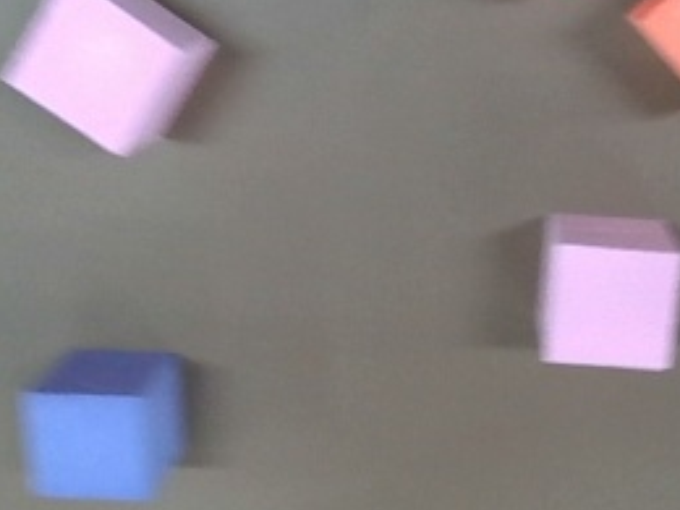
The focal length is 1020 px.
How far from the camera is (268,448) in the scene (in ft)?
1.937

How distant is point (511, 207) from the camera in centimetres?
53.2

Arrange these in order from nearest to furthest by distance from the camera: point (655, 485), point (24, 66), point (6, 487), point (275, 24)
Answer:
point (24, 66), point (275, 24), point (655, 485), point (6, 487)

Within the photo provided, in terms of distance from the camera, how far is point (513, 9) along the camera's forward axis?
50.5 cm

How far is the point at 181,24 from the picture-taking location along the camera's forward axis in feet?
1.699

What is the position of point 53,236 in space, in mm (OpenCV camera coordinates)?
(-153, -10, 573)

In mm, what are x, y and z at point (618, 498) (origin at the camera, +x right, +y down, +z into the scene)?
(160, 140, 568)

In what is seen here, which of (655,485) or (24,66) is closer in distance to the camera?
(24,66)

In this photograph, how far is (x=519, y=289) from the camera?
54.4cm

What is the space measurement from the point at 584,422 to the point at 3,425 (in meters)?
0.333

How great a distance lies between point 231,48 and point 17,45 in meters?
0.112

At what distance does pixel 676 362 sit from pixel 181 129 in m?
0.295

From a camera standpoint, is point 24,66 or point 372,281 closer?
point 24,66

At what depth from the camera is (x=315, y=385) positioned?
1.887 ft

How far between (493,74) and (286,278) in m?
0.157

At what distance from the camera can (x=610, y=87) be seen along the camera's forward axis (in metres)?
0.508

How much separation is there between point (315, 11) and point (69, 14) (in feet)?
0.389

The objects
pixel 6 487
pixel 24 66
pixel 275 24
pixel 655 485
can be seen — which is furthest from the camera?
pixel 6 487

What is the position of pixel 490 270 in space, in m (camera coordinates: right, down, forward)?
(0.082, 0.008, 0.543)

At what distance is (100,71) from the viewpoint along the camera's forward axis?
0.482 metres

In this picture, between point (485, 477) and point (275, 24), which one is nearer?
point (275, 24)

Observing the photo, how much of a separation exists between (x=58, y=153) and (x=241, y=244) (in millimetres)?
108

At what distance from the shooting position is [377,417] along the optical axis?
57.5 cm
